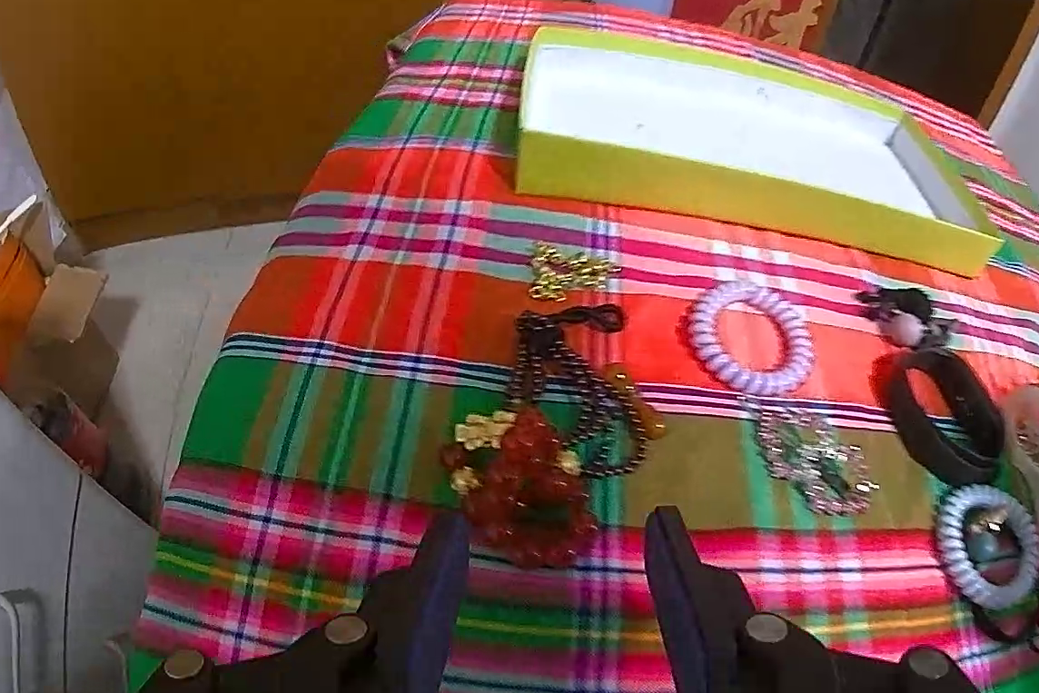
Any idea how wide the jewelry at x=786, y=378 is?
2.0 inches
